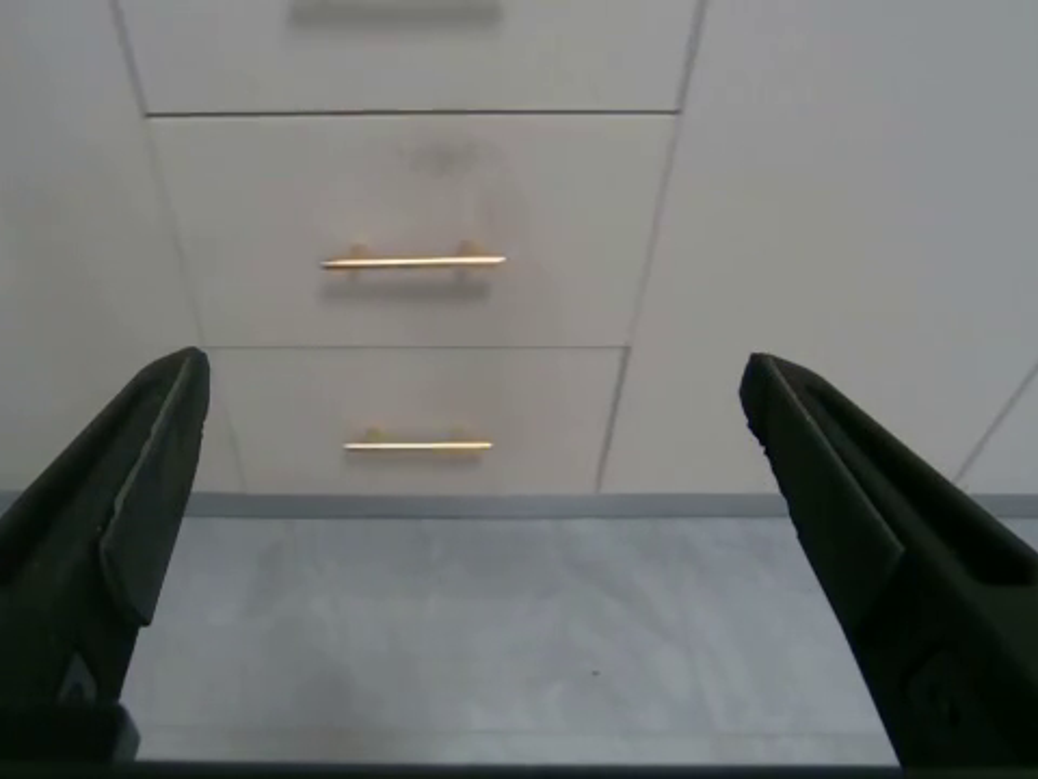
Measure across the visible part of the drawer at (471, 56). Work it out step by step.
True size ≈ 41.2 cm
Edges: (135, 56), (686, 56)
Size in the image = 686 - 135 = 551 px
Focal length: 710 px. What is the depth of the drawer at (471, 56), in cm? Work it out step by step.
Distance = focal length · true size / size in the image = 710 · 41.2 / 551 = 53.1 cm
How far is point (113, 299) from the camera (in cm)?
67.4
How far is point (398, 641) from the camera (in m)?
0.787
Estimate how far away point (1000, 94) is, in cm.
54.9
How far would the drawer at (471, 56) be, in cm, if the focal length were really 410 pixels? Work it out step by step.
Distance = focal length · true size / size in the image = 410 · 41.2 / 551 = 30.7 cm
